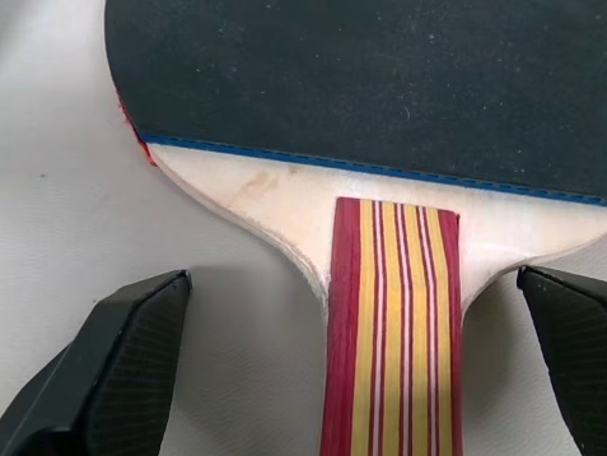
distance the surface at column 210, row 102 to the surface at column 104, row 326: 5.4 cm
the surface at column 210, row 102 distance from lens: 10.5 cm
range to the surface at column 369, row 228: 9.8 cm
